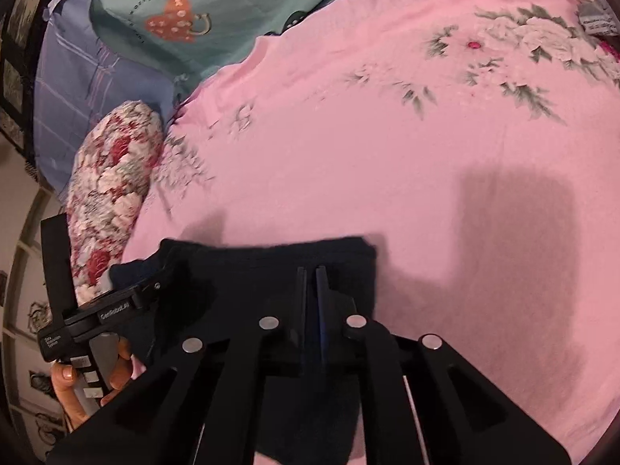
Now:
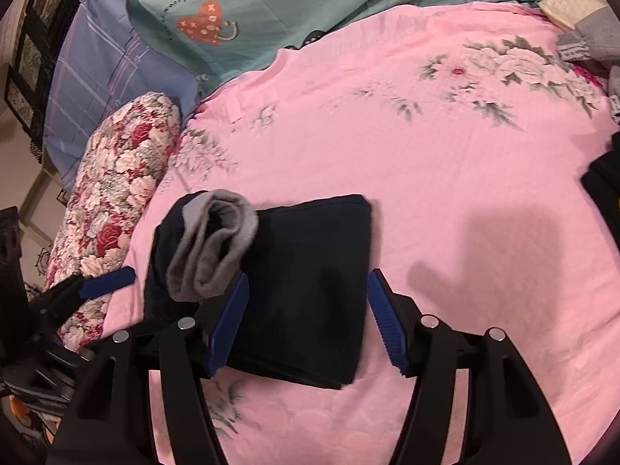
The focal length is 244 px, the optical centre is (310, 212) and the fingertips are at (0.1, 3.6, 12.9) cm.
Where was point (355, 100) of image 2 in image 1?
[346, 89]
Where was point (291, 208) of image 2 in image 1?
[268, 254]
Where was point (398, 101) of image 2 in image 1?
[402, 87]
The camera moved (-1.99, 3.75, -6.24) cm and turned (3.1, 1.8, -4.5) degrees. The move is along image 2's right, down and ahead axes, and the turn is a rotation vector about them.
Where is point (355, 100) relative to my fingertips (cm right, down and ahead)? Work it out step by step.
In image 1: (346, 89)
Lens distortion: too large to triangulate
Depth by eye ≈ 30.8 cm
Right of the camera ≈ 6.2 cm
Down from the camera ≈ -15.4 cm
From the fingertips = (right, down, depth) - fingertips = (6.2, -15.4, 30.8) - (0.1, 3.6, 12.9) = (6.1, -19.0, 17.9) cm
Would the fingertips close on that exact spot? no
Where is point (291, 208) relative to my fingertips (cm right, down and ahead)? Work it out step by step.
In image 1: (268, 254)
Lens distortion: small
Without the rotation = (268, 254) rotated by (-3.1, -1.8, 4.5) degrees = (256, 264)
Parallax in y = 264 - 208 = 56 px
Pixels from centre = 264 - 212 = 52 px
Depth = (focal length × move down - pixels from centre × move ahead) / parallax = (244 × 3.75 - 52 × (-6.24)) / 56 = (915 - (-324.48)) / 56 = 1239.48 / 56 = 22.1 cm
Right of the camera = (x - centre x) × depth / focal length = (291 - 310) × 22.1 / 244 = -1.7 cm
Down from the camera = (y - centre y) × depth / focal length = (208 - 212) × 22.1 / 244 = -0.4 cm
From the fingertips = (right, down, depth) - fingertips = (-1.7, -0.4, 22.1) - (0.1, 3.6, 12.9) = (-1.8, -4.0, 9.2) cm
Would the fingertips close on that exact spot? no
